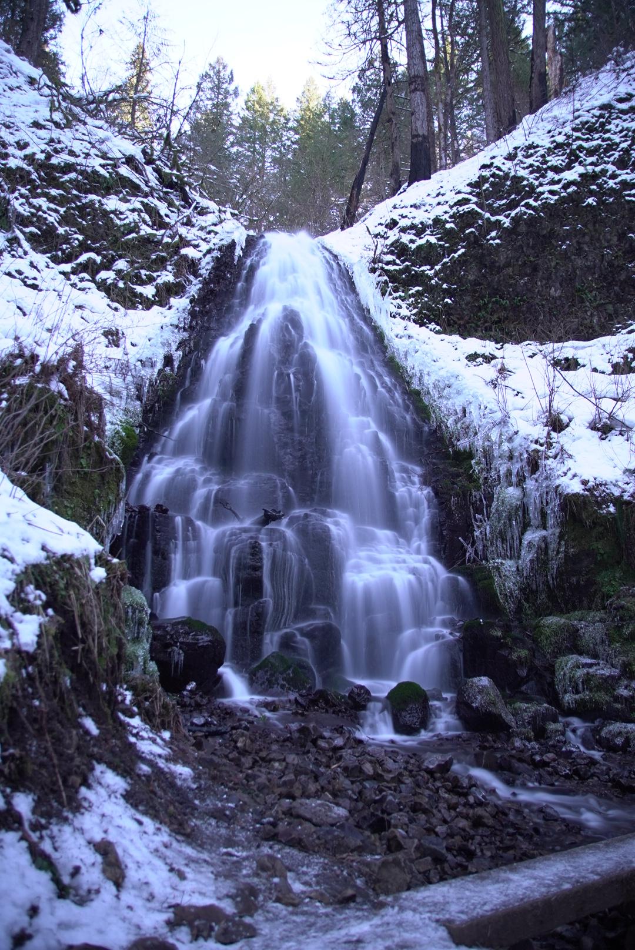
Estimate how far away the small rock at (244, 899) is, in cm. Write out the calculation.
Opposite edges: (246, 881), (246, 916)
Real size ~ 13.5 cm
Size in pixels = 916 - 881 = 35 px
Focal length ~ 580 px
Depth = focal length * real size / size in pixels = 580 * 13.5 / 35 = 223.7 cm
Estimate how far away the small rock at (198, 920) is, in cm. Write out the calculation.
Opposite edges: (169, 920), (227, 919)
Real size ~ 20.7 cm
Size in pixels = sqrt((227 - 169)**2 + (920 - 919)**2) = 58 px
Depth = focal length * real size / size in pixels = 580 * 20.7 / 58 = 207.0 cm
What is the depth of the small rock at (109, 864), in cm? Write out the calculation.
Opposite edges: (102, 839), (120, 889)
Real size ~ 19.7 cm
Size in pixels = sqrt((120 - 102)**2 + (889 - 839)**2) = 53 px
Depth = focal length * real size / size in pixels = 580 * 19.7 / 53 = 215.6 cm
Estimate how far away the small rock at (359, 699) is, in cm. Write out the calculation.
Opposite edges: (359, 684), (359, 711)
Real size ~ 28.4 cm
Size in pixels = 711 - 684 = 27 px
Depth = focal length * real size / size in pixels = 580 * 28.4 / 27 = 610.1 cm
